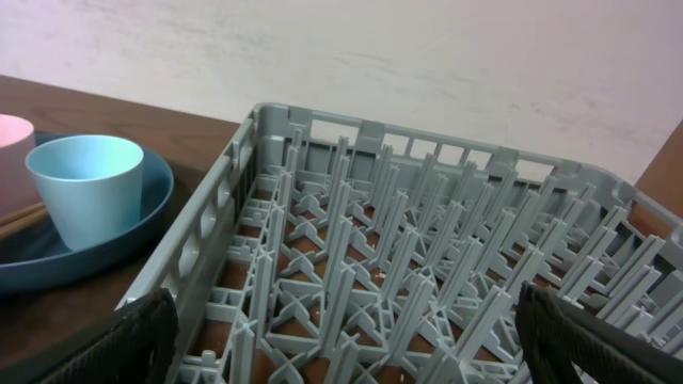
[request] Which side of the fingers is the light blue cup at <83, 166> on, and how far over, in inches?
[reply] 8.6in left
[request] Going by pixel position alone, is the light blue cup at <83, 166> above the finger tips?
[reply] Yes
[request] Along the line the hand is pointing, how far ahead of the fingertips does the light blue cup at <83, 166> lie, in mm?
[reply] About 200mm
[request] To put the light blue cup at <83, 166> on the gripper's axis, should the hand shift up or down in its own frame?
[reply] Down
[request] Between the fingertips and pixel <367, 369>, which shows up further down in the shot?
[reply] Pixel <367, 369>
